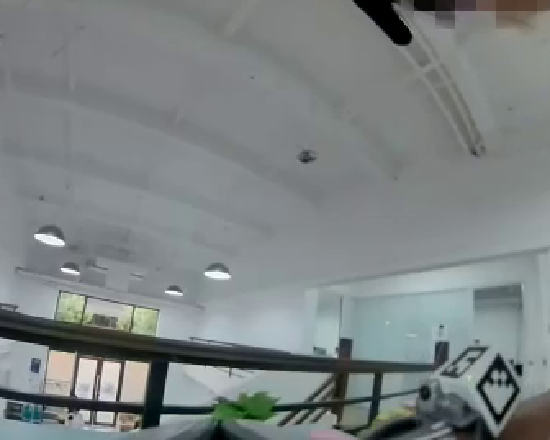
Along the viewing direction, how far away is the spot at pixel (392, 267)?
About 3.50m.
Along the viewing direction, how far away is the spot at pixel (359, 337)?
About 5.23m.
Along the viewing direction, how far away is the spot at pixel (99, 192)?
About 4.34m.
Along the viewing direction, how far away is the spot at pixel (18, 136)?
About 2.85m.
